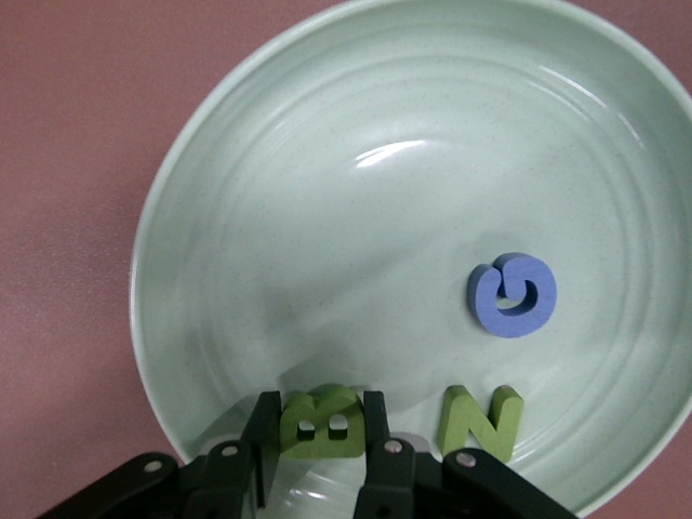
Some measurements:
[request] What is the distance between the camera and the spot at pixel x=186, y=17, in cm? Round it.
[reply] 13
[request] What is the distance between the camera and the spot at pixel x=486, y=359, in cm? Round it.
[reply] 16
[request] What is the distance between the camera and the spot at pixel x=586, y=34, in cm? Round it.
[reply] 13
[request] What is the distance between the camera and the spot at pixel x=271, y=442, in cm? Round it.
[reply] 14
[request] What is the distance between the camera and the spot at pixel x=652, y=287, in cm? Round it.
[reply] 16
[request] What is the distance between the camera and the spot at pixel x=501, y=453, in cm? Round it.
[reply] 17
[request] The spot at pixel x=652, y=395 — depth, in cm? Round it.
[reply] 16
